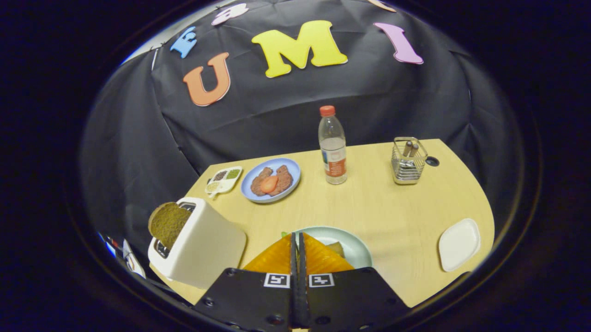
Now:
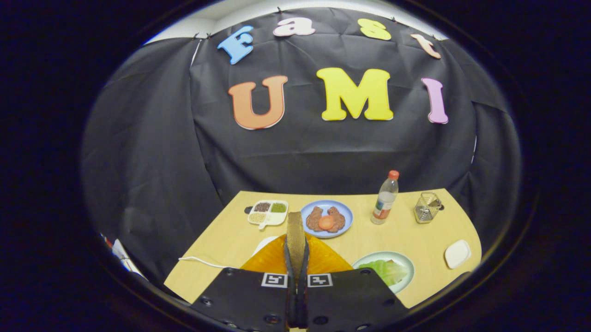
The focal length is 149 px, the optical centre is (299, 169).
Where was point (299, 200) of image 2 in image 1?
[253, 163]
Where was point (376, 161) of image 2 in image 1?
[339, 111]
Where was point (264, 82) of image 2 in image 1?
[209, 62]
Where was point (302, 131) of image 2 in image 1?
[250, 94]
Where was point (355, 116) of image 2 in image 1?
[302, 66]
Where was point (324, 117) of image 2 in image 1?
[268, 75]
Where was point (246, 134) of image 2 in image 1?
[204, 111]
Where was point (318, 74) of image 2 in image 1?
[253, 40]
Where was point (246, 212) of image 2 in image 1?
[207, 183]
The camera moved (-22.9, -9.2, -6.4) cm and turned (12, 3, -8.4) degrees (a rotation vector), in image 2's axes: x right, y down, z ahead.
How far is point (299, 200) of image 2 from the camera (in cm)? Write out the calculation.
In image 1: (253, 163)
Lens distortion: small
Without the rotation = (253, 163) rotated by (-12, -3, 8.4) degrees = (243, 187)
Parallax in x = 243 - 299 = -56 px
Pixels from centre = 243 - 299 = -56 px
Depth = (focal length * move right - pixels from centre * move ahead) / parallax = (149 * (-22.9) - (-56) * (-6.4)) / (-56) = (-3412.1 - 358.4) / (-56) = -3770.5 / (-56) = 67.3 cm
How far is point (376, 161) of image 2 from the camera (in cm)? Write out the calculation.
In image 1: (339, 111)
Lens distortion: too large to triangulate
Depth by eye ≈ 71.2 cm
